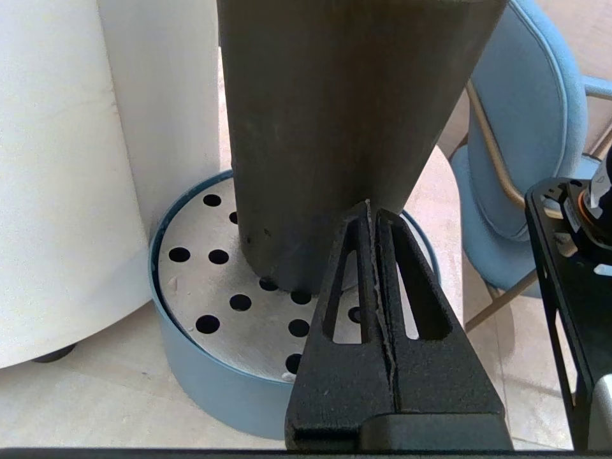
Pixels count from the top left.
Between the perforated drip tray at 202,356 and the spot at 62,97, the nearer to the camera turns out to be the spot at 62,97.
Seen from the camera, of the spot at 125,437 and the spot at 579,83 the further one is the spot at 579,83.
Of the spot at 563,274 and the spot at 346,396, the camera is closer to the spot at 346,396.
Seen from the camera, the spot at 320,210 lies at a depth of 13.9 cm.
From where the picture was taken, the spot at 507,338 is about 111.6 cm away.
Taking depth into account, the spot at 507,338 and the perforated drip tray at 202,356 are 116.7 cm apart.
